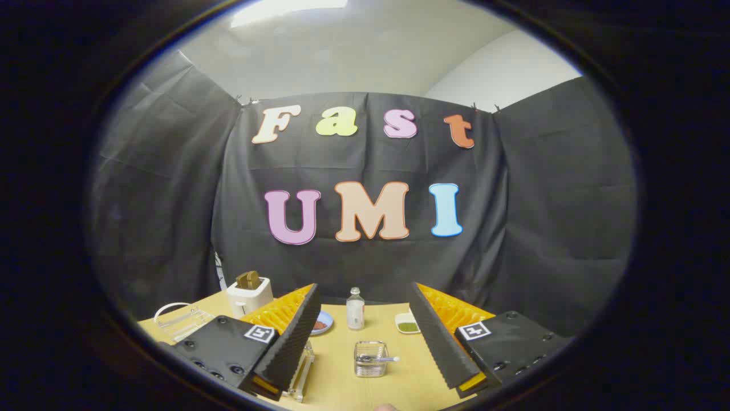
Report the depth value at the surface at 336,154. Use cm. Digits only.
97.7
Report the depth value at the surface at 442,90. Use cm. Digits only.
183.6
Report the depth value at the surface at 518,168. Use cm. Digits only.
88.6
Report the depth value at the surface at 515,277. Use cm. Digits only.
76.0
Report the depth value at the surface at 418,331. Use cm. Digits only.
49.9
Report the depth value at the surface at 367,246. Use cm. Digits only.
91.2
